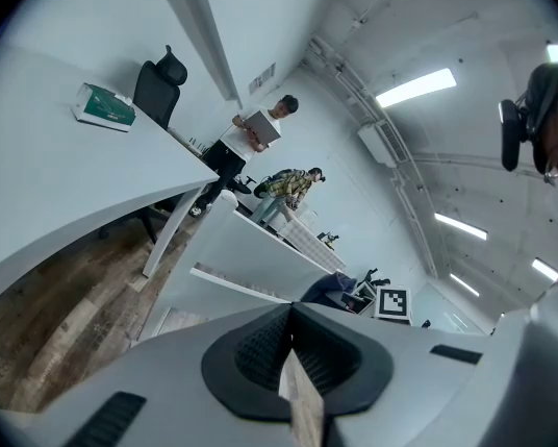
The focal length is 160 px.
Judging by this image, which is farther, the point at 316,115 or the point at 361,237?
the point at 361,237

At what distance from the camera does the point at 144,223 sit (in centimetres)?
91.0

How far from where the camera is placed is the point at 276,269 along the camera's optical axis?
281 millimetres

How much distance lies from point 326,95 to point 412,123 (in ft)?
5.520

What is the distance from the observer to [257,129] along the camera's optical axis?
49.32 inches

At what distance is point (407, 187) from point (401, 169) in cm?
50.7

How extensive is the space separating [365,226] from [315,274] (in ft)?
12.524

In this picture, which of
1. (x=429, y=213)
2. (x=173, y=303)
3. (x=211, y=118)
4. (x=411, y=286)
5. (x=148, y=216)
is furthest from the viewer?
(x=411, y=286)

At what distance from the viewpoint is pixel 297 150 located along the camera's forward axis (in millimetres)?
2852

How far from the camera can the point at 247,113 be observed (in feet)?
4.727

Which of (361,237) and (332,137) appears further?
(361,237)

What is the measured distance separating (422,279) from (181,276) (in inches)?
293.90

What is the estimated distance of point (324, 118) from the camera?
105.90 inches

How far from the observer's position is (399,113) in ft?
6.446

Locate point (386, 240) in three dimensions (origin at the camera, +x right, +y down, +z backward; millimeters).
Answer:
(2954, 437, -3739)

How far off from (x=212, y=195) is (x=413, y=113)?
10.572 ft

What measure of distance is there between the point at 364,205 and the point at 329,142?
1.659 metres

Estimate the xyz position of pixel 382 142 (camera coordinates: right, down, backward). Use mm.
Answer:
(1831, -1492, -2323)

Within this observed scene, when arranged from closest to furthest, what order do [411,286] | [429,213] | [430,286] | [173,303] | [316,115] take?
[173,303] < [316,115] < [429,213] < [430,286] < [411,286]

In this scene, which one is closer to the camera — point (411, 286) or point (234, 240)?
point (234, 240)

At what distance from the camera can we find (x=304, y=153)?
2883 millimetres

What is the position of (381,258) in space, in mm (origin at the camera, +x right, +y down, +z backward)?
(2947, 1006, -3918)

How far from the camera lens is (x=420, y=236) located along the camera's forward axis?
11.572ft
